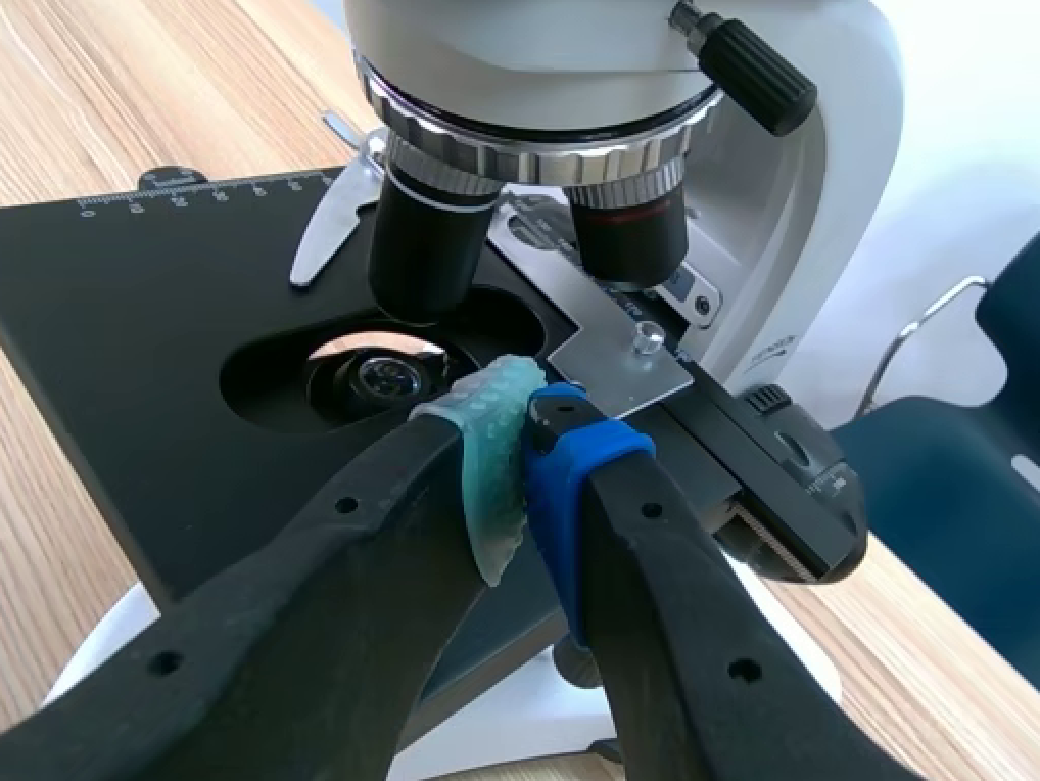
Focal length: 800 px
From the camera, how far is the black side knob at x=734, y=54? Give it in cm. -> 11.4
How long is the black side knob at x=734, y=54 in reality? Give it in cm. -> 2.6
